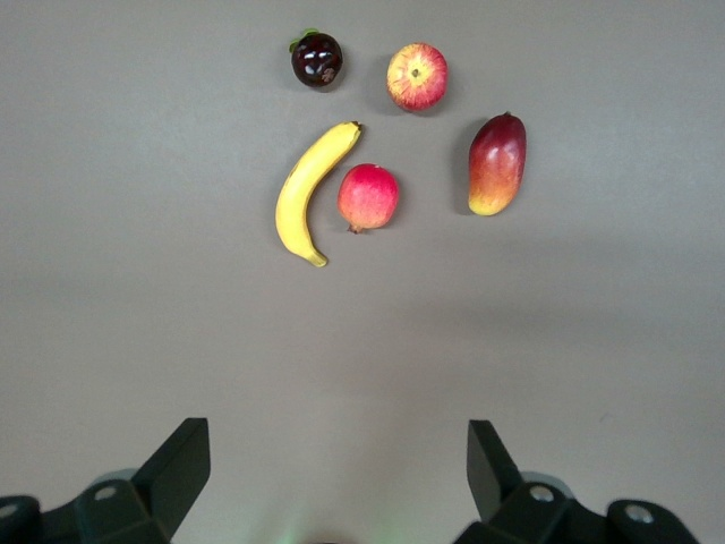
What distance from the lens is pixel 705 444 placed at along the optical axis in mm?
647

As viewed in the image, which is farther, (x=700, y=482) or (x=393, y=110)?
(x=700, y=482)

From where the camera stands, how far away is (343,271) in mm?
609

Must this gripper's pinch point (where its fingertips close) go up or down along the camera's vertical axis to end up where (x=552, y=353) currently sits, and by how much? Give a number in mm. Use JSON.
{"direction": "down", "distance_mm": 46}

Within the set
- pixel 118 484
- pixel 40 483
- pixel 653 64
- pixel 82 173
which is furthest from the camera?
pixel 40 483

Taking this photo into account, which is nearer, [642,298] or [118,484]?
[118,484]

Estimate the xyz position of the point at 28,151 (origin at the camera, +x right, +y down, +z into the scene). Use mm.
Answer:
(-455, -169, 587)

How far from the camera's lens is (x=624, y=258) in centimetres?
59.2

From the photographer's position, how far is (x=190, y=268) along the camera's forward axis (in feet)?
2.019

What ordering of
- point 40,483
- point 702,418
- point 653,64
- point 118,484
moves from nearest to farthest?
point 118,484, point 653,64, point 702,418, point 40,483

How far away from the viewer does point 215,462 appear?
68.3 centimetres

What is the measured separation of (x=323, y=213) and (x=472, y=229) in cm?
20.2

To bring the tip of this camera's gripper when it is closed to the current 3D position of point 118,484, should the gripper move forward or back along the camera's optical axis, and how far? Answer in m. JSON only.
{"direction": "back", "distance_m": 0.056}

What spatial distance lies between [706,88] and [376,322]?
0.513m

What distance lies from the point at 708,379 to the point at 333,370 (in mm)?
540

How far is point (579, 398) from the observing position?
638mm

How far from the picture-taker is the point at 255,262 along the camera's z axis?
0.610 metres

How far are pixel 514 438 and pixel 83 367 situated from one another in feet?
2.155

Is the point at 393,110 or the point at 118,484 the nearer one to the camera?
the point at 118,484

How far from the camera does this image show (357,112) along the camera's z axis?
564 mm

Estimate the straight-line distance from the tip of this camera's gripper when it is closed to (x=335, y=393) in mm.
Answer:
499

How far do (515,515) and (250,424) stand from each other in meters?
0.630

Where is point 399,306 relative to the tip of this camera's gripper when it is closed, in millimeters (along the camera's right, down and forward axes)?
(57, -21, 453)

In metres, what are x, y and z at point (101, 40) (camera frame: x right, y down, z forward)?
(-0.337, -0.301, 0.554)

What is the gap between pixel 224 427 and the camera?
66.9 cm

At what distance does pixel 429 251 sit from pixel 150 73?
43.2cm

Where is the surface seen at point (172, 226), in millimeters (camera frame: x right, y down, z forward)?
(-267, -70, 603)
